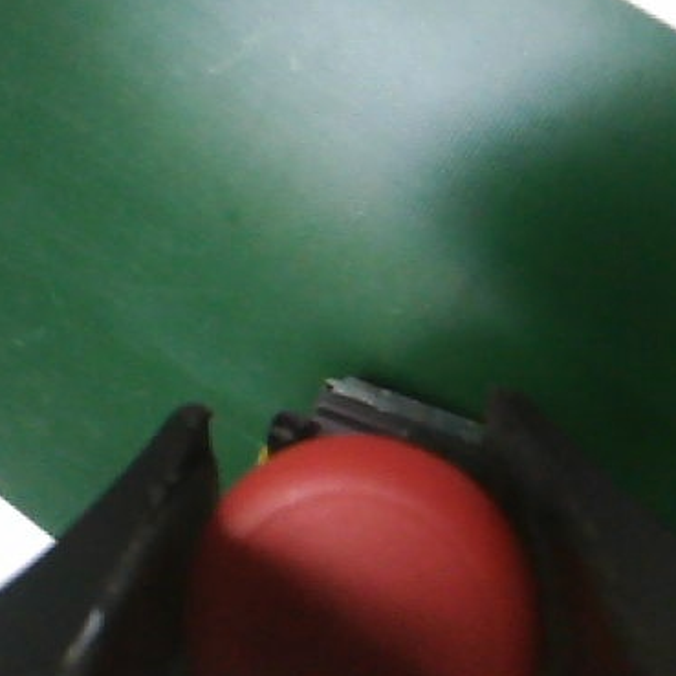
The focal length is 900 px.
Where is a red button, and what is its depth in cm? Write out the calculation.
Location: (358, 565)
Edge pixels: (196, 560), (526, 560)
Span in pixels = 526 - 196 = 330 px
Real span ≈ 3.3 cm
Depth = focal length · real span / span in pixels = 900 · 3.3 / 330 = 9.0 cm
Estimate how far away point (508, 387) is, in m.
0.162
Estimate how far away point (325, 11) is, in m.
0.167
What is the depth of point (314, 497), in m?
0.091
